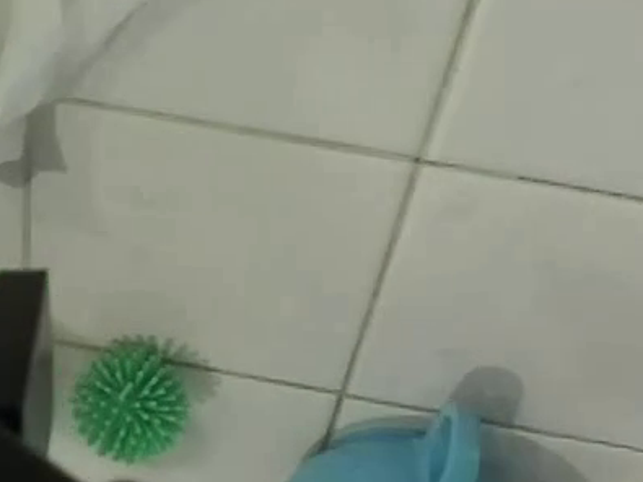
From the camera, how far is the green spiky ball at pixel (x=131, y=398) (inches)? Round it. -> The depth is 15 in.
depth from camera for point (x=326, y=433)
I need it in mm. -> Estimated at 431 mm.
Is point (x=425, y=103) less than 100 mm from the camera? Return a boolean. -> false
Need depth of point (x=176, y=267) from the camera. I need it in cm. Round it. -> Depth: 37 cm.
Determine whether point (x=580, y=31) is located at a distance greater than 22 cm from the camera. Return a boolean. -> true
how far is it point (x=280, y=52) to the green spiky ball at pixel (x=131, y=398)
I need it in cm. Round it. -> It comes to 13 cm.
